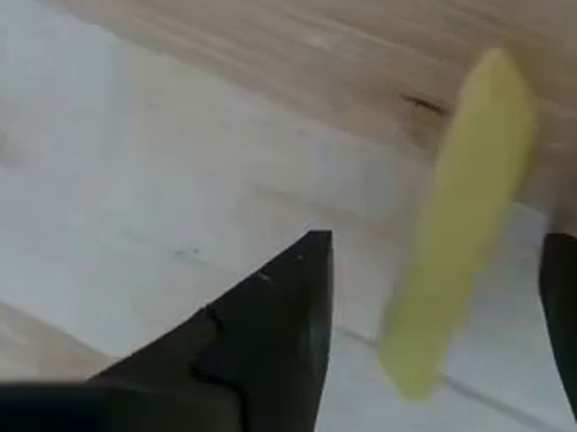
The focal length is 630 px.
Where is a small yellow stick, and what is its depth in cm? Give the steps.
Location: (460, 218)
Edges: (419, 210), (497, 239)
Span in the image = √((497 − 419)² + (239 − 210)²) = 83 px
Physical span ≈ 1.5 cm
Distance from the camera = focal length × physical span ÷ span in the image = 630 × 1.5 ÷ 83 = 11.4 cm
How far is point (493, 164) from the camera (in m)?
0.106
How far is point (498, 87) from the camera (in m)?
0.101
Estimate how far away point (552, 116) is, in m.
0.100
